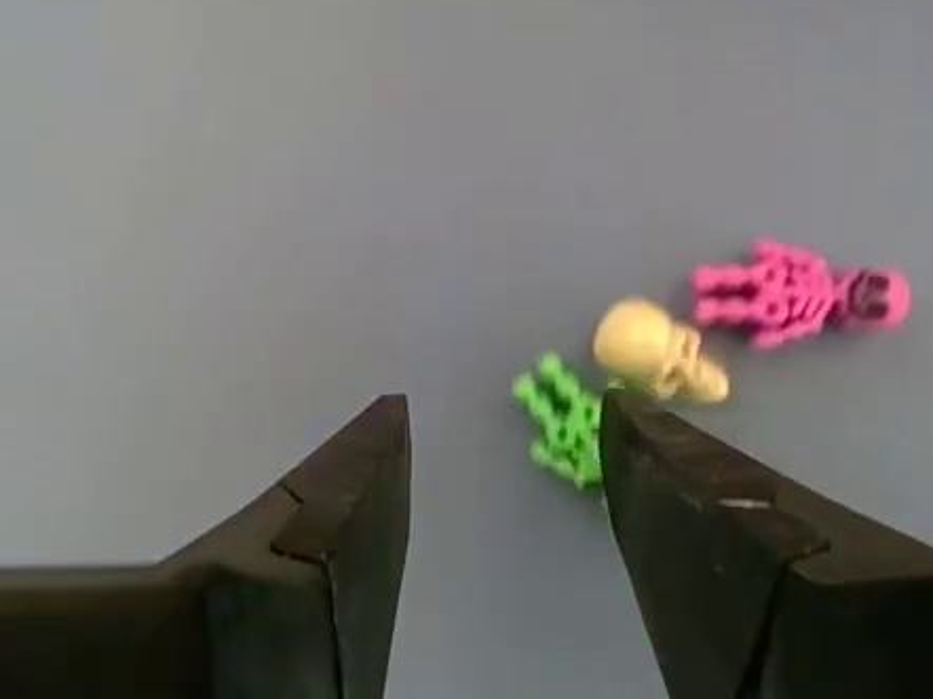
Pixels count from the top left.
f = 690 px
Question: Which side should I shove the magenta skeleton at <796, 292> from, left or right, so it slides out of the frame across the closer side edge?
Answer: left

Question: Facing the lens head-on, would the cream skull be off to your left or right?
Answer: left

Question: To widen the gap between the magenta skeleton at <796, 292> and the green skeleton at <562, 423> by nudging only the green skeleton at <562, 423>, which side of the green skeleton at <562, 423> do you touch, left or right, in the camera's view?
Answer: right

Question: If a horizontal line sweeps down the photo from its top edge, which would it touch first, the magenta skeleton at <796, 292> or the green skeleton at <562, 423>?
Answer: the magenta skeleton

